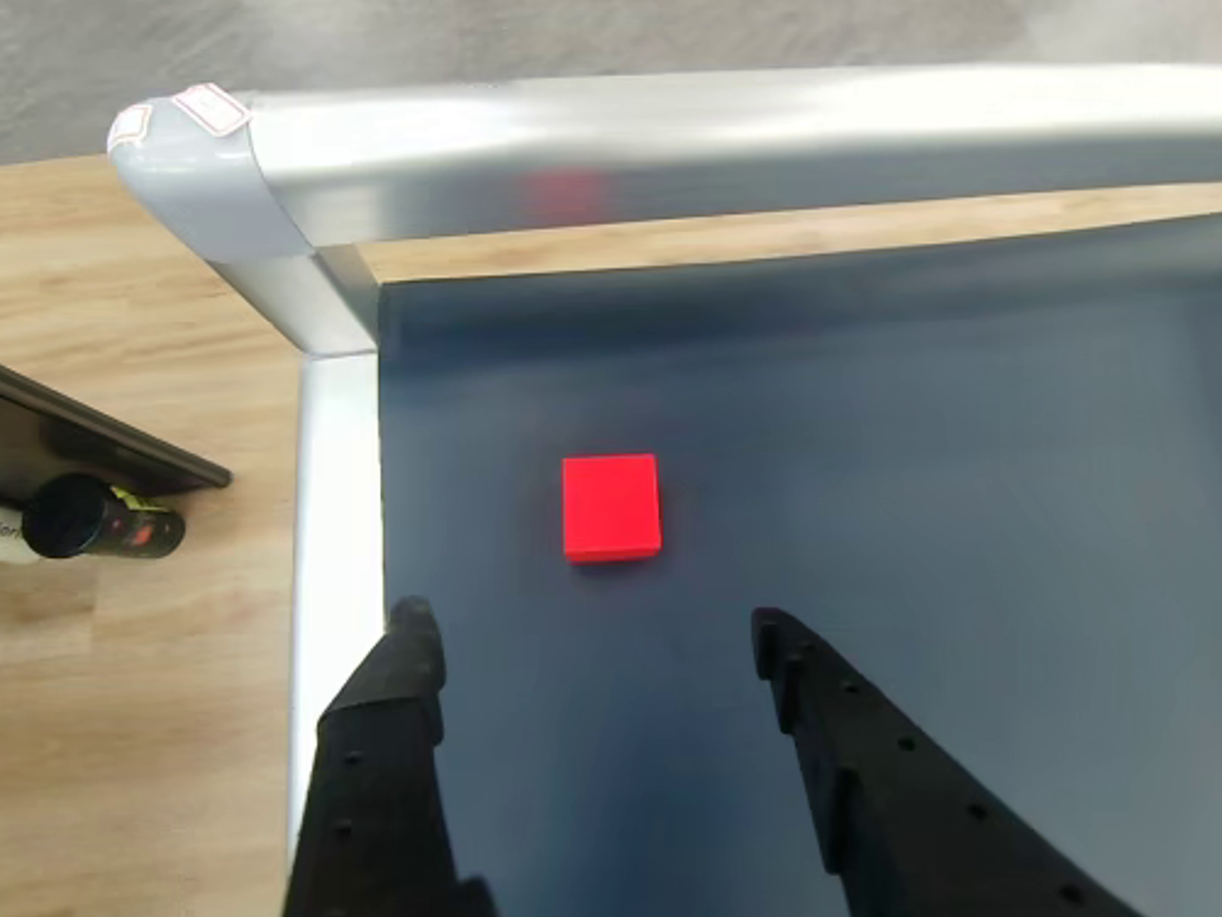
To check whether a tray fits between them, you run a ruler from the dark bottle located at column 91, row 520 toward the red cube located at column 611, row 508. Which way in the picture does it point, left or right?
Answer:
right
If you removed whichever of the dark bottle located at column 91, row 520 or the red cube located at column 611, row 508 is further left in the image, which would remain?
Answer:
the red cube
